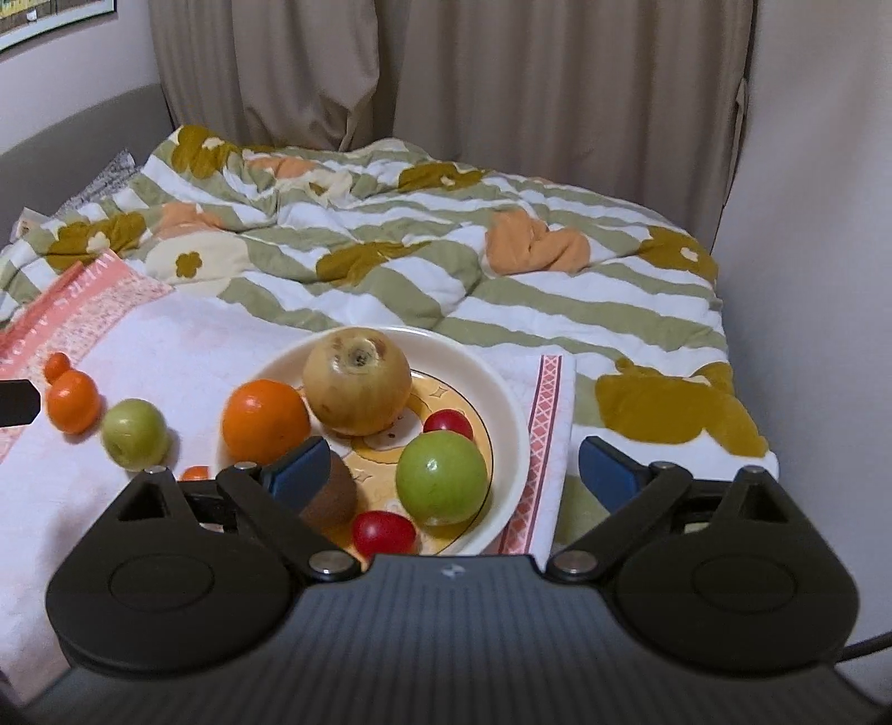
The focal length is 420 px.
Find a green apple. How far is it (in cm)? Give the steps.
Location: (441, 469)
Edge pixels: (434, 430), (448, 524)
Size in the image = sqrt((448 - 434)**2 + (524 - 430)**2) = 95 px
Actual size ~ 5.2 cm
Depth = focal length * actual size / size in the image = 420 * 5.2 / 95 = 23.0 cm
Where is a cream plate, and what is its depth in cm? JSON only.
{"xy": [450, 376], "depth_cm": 30.7}
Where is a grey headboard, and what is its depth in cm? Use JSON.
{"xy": [144, 121], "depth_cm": 116.6}
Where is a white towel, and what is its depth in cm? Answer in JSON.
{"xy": [162, 346], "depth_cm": 33.8}
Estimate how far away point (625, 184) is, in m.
1.201
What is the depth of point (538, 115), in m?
1.130
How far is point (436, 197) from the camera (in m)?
1.006
